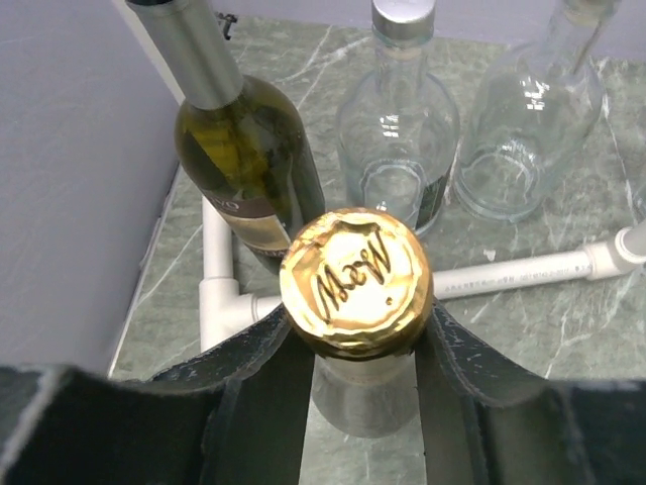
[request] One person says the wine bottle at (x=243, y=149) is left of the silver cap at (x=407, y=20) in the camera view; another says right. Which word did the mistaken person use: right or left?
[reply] Right.
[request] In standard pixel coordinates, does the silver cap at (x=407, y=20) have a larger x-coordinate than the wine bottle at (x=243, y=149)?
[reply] Yes.
